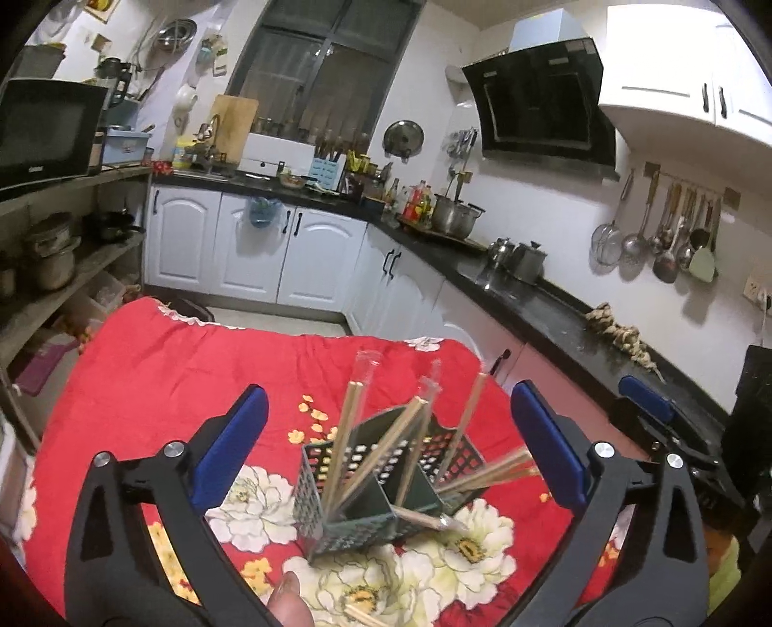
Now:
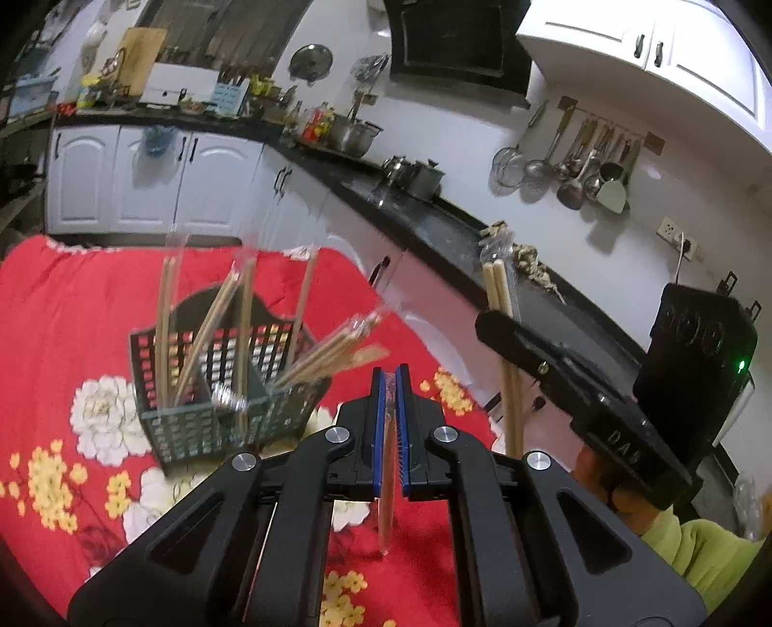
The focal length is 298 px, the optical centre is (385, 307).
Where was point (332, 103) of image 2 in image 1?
[428, 181]
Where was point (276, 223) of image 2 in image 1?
[385, 304]
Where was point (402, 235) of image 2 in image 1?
[522, 328]
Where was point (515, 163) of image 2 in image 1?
[613, 240]
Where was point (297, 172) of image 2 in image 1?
[407, 256]
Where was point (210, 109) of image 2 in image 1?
[310, 183]
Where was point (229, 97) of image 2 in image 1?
[327, 172]
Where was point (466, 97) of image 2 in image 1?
[559, 172]
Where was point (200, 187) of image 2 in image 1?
[305, 261]
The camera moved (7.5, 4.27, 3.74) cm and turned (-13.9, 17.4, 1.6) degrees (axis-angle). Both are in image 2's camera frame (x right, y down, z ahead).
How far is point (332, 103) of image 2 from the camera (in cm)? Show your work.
In image 1: (428, 181)
Lens distortion: too large to triangulate
Depth: about 180.0 cm
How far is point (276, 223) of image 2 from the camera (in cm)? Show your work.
In image 1: (385, 304)
Lens distortion: too large to triangulate
Depth: about 119.0 cm
